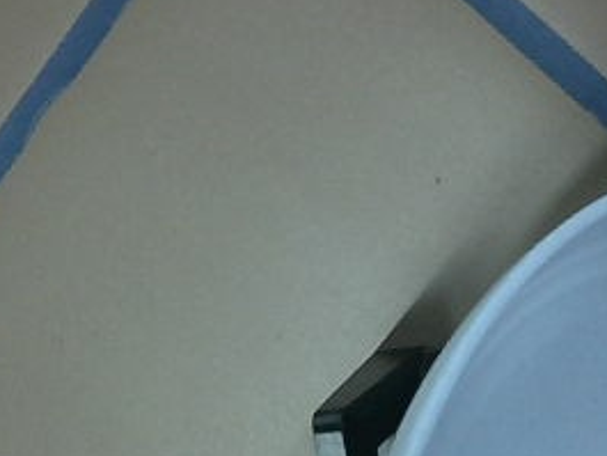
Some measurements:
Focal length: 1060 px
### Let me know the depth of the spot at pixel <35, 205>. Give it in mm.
334 millimetres.

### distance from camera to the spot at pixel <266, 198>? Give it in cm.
The camera is 31.6 centimetres from the spot at pixel <266, 198>.

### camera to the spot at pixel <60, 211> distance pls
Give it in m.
Around 0.333 metres.

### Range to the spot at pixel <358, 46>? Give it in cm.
That's 30.6 centimetres.

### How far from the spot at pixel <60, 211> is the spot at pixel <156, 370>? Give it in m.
approx 0.056 metres

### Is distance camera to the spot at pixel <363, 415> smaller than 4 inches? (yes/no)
No.

